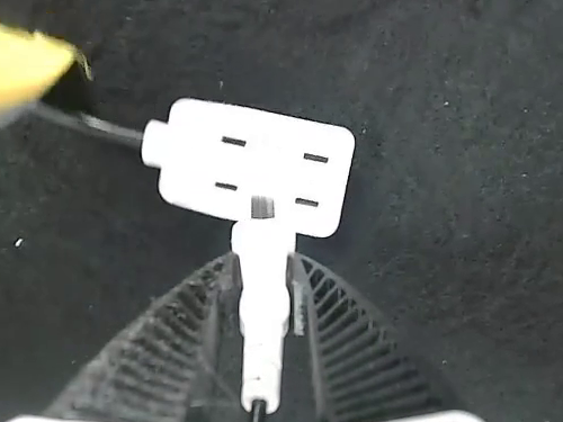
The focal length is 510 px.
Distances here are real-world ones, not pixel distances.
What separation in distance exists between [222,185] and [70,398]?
6.7 centimetres

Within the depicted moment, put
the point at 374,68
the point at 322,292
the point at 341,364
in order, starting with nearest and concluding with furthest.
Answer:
1. the point at 341,364
2. the point at 322,292
3. the point at 374,68

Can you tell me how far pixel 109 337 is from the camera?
16.4cm

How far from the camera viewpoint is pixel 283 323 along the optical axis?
12.3 cm

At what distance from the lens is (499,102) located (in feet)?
0.47

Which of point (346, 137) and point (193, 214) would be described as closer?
point (346, 137)

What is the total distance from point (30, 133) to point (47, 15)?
0.03m

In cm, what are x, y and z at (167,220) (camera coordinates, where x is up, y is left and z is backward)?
(-0.3, 3.5, -15.6)

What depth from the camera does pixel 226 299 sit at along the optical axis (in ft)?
0.38

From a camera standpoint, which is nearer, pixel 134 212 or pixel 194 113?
pixel 194 113

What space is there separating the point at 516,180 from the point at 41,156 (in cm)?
14.0

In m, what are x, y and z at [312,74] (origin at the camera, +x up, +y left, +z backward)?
(0.039, -0.009, -0.145)

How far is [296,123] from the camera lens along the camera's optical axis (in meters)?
0.13

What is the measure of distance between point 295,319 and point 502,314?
0.243 feet

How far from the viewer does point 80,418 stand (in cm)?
8.1

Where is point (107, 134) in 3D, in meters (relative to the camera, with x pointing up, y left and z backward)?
(0.023, 0.051, -0.152)

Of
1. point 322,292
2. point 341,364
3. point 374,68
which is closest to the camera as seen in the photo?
point 341,364

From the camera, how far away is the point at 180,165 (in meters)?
0.14

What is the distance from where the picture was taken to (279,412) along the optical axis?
167 mm

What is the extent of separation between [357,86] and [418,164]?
0.03m

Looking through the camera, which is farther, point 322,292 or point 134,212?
point 134,212

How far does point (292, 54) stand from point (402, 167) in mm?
46

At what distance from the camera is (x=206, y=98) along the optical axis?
148 mm
